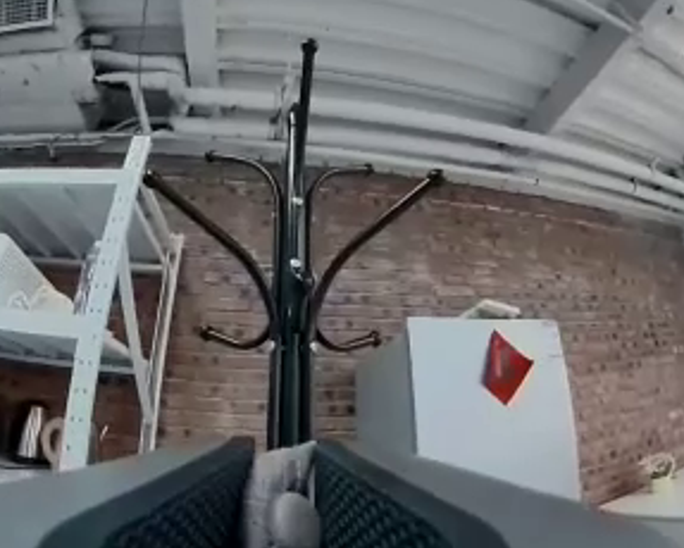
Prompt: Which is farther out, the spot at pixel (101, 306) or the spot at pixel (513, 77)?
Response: The spot at pixel (513, 77).

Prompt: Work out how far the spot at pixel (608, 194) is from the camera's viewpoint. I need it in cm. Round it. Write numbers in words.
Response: Two hundred nineteen centimetres.

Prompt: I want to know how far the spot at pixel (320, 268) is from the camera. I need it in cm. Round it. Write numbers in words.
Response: One hundred sixty-one centimetres.

